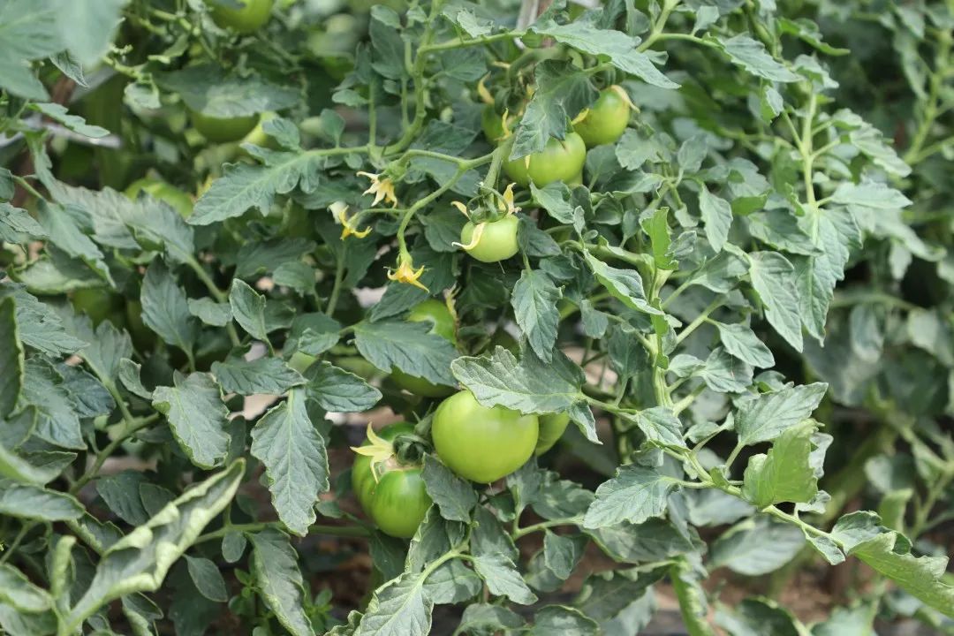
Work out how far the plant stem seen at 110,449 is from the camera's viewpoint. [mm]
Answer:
It's about 812 mm away.
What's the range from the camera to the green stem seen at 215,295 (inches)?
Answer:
35.7 in.
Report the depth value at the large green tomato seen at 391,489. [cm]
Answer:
80.2 cm.
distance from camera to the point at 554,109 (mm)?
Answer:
The point at 554,109 sits about 763 mm away.
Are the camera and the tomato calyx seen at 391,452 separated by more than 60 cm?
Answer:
yes
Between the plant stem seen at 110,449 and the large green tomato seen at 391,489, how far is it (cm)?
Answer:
About 16.3 cm apart.
